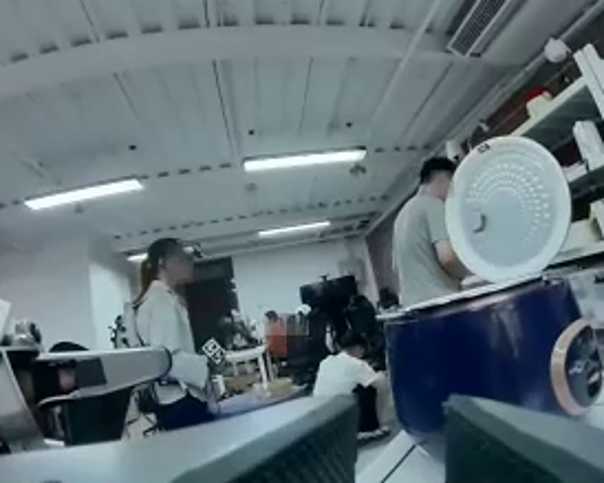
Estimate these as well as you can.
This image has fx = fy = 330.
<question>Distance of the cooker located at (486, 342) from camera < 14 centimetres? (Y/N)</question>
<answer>N</answer>
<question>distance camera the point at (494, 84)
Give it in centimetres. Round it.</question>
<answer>Its depth is about 260 centimetres.</answer>
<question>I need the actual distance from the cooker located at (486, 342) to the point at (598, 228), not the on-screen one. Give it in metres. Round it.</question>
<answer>approx 1.72 metres</answer>
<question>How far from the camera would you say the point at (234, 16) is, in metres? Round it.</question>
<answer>The depth is 1.91 metres.</answer>
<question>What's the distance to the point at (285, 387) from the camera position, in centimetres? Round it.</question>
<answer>Depth: 168 centimetres.</answer>
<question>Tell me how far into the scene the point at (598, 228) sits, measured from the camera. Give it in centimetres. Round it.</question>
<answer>About 133 centimetres.</answer>
